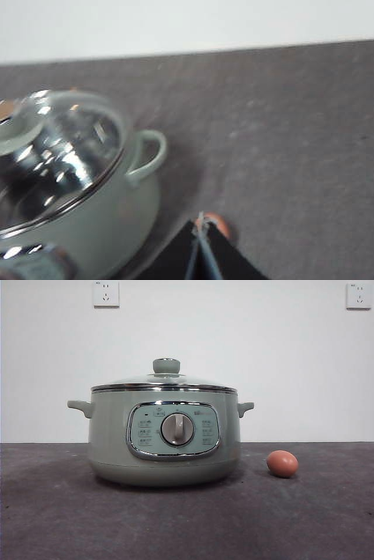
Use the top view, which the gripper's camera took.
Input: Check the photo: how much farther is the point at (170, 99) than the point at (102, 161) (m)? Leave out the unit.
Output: 0.19
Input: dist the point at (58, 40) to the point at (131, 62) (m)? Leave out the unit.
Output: 0.18
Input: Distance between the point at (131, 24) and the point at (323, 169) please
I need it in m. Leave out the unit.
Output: 0.50
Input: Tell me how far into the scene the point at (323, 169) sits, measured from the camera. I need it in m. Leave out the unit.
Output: 0.51
